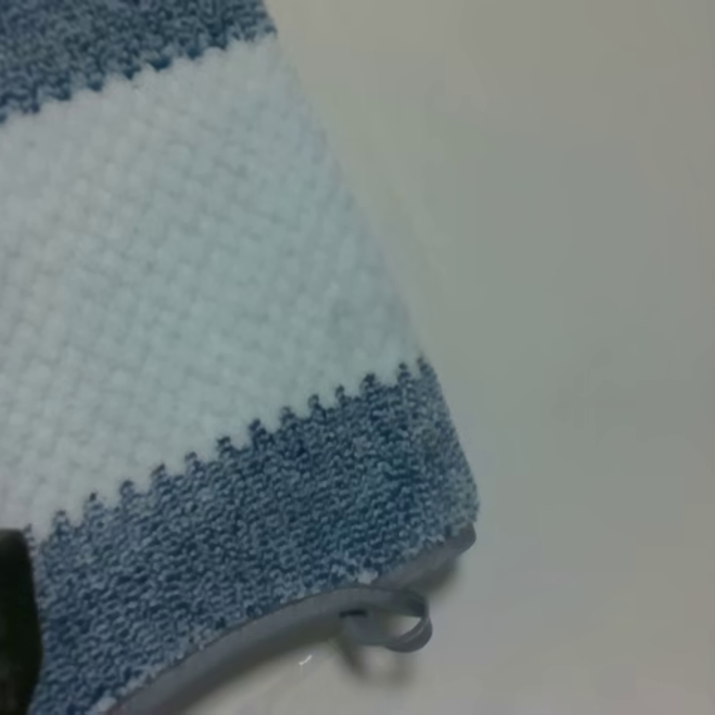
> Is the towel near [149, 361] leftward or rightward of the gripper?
left
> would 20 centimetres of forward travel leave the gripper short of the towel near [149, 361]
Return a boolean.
false
